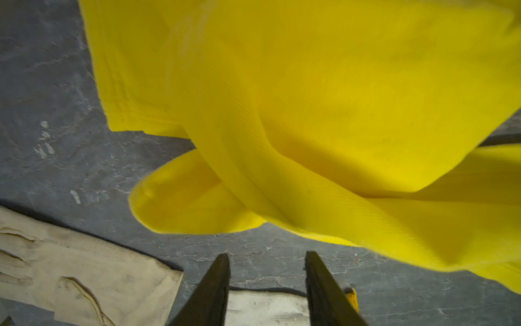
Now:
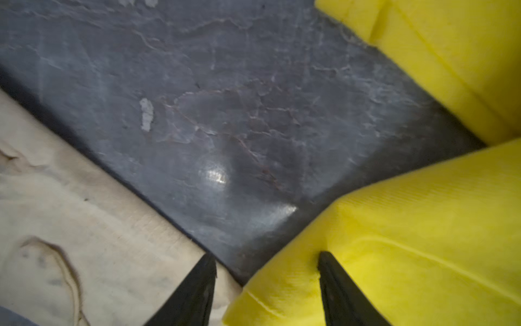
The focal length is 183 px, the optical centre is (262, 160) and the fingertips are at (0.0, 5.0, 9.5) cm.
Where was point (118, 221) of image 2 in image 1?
[88, 252]
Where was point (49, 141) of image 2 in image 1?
[43, 226]
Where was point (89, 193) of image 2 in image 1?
[68, 243]
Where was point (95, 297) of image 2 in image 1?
[104, 300]
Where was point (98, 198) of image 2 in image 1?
[73, 244]
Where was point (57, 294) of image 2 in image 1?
[83, 304]
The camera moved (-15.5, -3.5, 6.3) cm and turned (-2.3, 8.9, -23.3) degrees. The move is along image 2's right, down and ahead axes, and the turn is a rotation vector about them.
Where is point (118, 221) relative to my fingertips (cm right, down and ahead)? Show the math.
In image 1: (88, 252)
Lens distortion: small
With the camera's turn undone = (88, 252) rotated by (2.3, -8.9, 23.3) degrees = (0, 164)
Disparity in x = 0 − 118 = -118 px
Pixels from centre = 0 − 262 = -262 px
Depth = (focal length × move right − pixels from centre × move ahead) ÷ disparity = (183 × (-15.5) − (-262) × 6.3) ÷ (-118) = (-2836.5 − (-1650.6)) ÷ (-118) = -1185.9 ÷ (-118) = 10.1 cm
Right of the camera ≈ -8.0 cm
Down from the camera ≈ 3.1 cm
From the fingertips = (right, down, depth) − fingertips = (-8.0, 3.1, 10.1) − (0.0, 5.0, 9.5) = (-8.0, -1.9, 0.6) cm
Is that point where the fingertips would close? no
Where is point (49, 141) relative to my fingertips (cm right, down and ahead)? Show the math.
In image 1: (43, 226)
Lens distortion: small
With the camera's turn undone = (43, 226) rotated by (2.3, -8.9, 23.3) degrees = (-51, 113)
Disparity in x = -51 − 49 = -100 px
Pixels from centre = -51 − 262 = -313 px
Depth = (focal length × move right − pixels from centre × move ahead) ÷ disparity = (183 × (-15.5) − (-313) × 6.3) ÷ (-100) = (-2836.5 − (-1971.9)) ÷ (-100) = -864.6 ÷ (-100) = 8.6 cm
Right of the camera = (x − centre x) × depth ÷ focal length = (49 − 262) × 8.6 ÷ 183 = -10.0 cm
Down from the camera = (y − centre y) × depth ÷ focal length = (141 − 160) × 8.6 ÷ 183 = -0.9 cm
From the fingertips = (right, down, depth) − fingertips = (-10.0, -0.9, 8.6) − (0.0, 5.0, 9.5) = (-10.0, -5.9, -0.9) cm
Is that point where the fingertips would close? no
